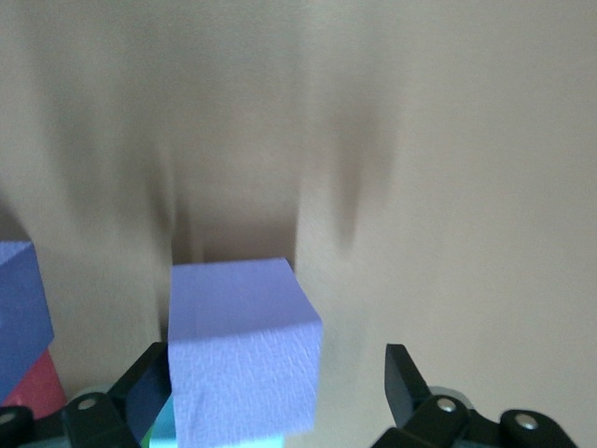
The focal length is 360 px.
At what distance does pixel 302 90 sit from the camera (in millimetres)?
166

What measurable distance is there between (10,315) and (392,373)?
0.562 ft

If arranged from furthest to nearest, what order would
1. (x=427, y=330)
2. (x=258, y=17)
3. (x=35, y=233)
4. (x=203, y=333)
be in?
(x=427, y=330) → (x=35, y=233) → (x=258, y=17) → (x=203, y=333)

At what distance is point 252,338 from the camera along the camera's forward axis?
5.17 inches

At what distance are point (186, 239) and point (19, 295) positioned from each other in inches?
3.17

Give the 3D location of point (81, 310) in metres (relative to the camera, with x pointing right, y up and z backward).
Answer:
(-0.120, -0.045, -0.195)

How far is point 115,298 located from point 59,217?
0.051m

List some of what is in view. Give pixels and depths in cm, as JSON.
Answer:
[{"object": "small purple foam cube", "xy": [242, 347], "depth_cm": 13.1}]

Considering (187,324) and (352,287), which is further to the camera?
(352,287)

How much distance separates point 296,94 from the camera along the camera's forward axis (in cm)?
16.7

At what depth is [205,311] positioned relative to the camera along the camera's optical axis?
0.474 ft

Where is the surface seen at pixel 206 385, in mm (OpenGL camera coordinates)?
(-35, -58, -131)

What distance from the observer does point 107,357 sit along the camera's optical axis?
8.21 inches

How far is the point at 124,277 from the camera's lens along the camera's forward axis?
0.191 metres

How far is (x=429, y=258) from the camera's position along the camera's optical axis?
0.208 m

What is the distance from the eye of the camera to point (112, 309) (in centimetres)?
19.7

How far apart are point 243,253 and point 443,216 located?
111 millimetres

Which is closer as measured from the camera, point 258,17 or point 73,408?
point 73,408
